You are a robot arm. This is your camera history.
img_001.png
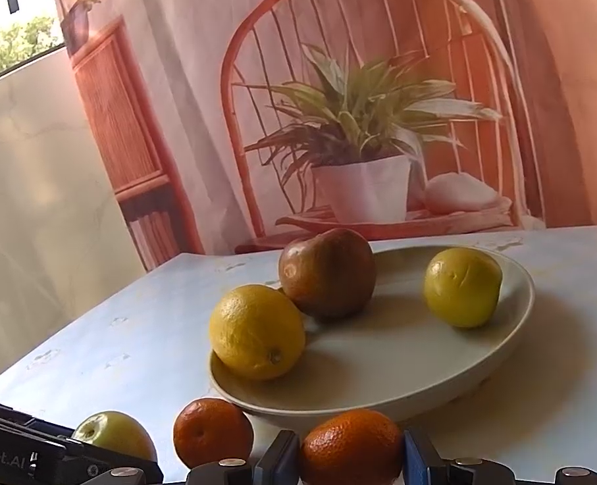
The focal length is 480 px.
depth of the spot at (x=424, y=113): 21.4 inches
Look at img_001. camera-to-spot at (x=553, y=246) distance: 14.1 inches
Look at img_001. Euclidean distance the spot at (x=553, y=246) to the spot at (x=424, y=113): 9.7 inches
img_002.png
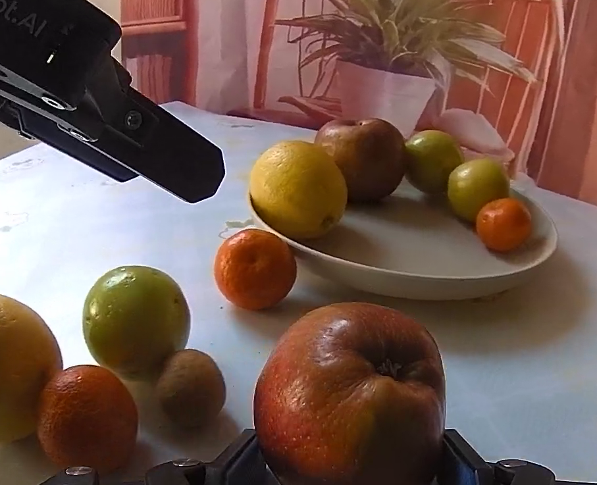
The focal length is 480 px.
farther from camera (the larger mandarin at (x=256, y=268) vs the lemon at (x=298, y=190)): The lemon
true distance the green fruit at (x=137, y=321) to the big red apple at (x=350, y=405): 4.0 inches
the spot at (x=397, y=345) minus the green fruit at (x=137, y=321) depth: -2.3 inches
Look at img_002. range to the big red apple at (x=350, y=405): 4.1 inches
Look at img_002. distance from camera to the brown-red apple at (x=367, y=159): 12.7 inches
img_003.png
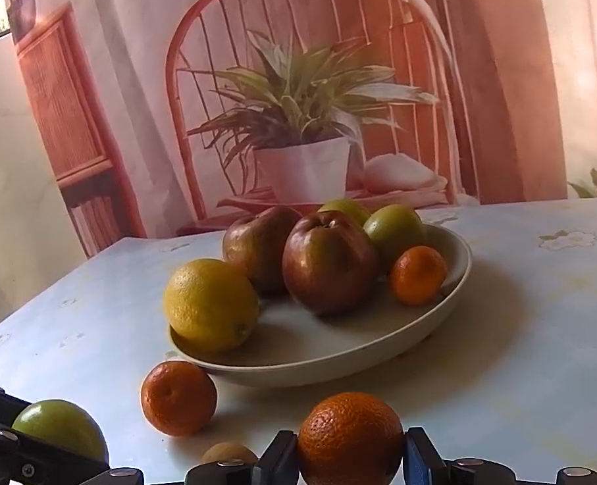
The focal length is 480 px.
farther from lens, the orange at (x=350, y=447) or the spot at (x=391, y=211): The spot at (x=391, y=211)
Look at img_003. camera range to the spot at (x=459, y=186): 22.4 inches
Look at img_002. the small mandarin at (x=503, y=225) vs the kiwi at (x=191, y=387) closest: The kiwi
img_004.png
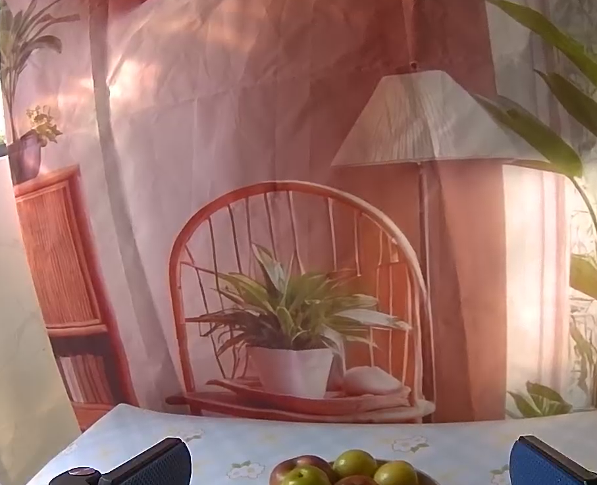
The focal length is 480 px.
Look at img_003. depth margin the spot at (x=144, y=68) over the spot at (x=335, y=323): 15.3 inches
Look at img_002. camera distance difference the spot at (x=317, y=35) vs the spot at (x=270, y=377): 20.1 inches
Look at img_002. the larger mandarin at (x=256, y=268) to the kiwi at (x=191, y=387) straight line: 2.9 inches
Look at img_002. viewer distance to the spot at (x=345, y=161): 12.8 inches
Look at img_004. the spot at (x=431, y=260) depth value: 25.4 inches
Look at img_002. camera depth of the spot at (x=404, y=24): 22.1 inches
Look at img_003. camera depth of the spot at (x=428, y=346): 9.9 inches
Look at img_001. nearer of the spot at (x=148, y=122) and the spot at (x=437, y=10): The spot at (x=437, y=10)
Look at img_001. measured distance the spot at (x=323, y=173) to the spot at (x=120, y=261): 26.0 inches
